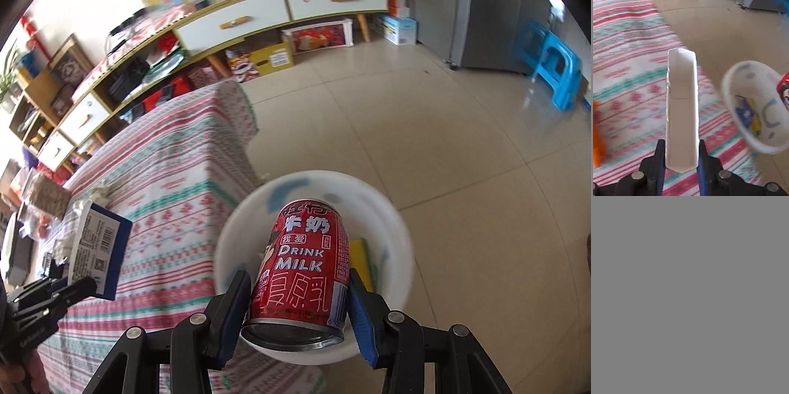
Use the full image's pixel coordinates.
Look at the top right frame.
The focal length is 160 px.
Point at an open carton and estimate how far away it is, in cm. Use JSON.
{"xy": [681, 108], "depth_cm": 11.1}
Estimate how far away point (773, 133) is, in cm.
32.4
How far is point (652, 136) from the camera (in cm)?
18.5
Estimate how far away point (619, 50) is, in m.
0.228
